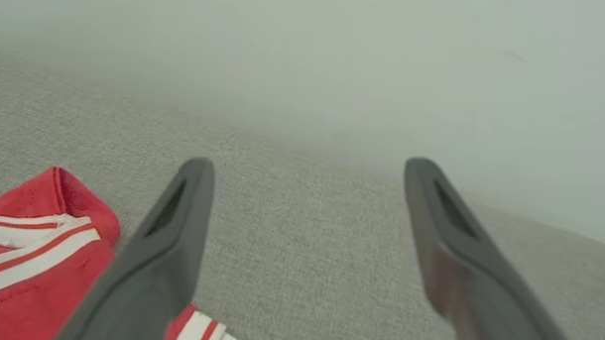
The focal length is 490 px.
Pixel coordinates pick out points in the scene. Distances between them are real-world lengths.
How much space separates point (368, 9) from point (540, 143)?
0.240 meters

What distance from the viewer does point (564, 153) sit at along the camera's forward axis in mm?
525

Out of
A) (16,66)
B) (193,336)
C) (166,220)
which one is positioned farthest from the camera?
(16,66)

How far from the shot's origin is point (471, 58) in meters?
0.492

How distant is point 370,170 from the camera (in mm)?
600

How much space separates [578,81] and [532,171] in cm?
11.6

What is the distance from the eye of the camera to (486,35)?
475 millimetres

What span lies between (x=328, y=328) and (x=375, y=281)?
50 millimetres

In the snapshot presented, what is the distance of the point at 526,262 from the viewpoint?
34.3 centimetres

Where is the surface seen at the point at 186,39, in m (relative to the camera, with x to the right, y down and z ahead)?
(-0.135, -0.154, 0.558)

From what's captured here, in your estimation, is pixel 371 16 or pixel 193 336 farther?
pixel 371 16

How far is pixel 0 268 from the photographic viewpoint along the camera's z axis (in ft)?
0.683

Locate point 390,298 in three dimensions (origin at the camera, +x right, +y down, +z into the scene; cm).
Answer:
(5.2, 7.5, 28.5)

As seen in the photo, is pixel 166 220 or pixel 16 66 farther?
pixel 16 66

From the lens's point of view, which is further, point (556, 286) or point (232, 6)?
point (232, 6)

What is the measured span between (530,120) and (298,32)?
0.269 meters

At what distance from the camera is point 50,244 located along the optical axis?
0.743 feet

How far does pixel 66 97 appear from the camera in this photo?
380 millimetres

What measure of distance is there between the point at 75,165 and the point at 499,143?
0.433 metres

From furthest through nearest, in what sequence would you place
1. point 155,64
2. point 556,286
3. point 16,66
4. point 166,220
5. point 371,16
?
1. point 155,64
2. point 371,16
3. point 16,66
4. point 556,286
5. point 166,220

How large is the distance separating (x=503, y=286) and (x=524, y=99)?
484 mm

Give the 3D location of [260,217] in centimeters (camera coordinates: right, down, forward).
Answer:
(-2.7, 3.1, 31.4)

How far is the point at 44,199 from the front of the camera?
0.834 ft
